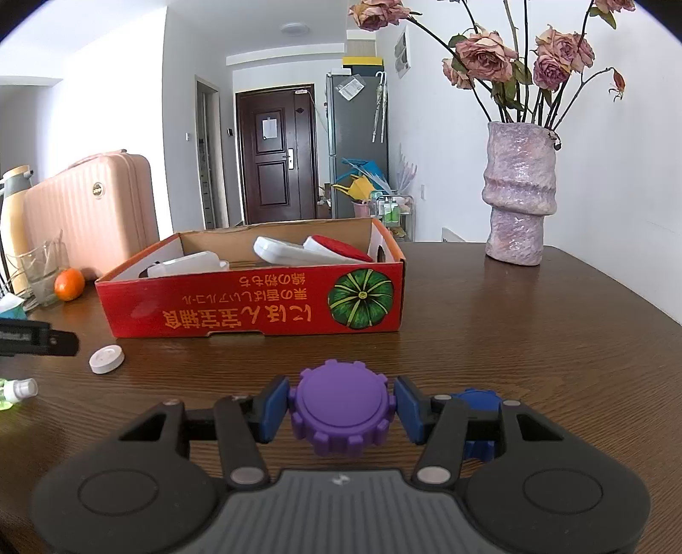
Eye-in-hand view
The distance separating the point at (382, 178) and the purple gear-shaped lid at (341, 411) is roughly 8.1 feet.
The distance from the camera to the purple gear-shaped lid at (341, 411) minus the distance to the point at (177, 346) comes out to -0.5 feet.
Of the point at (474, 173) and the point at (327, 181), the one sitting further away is the point at (327, 181).
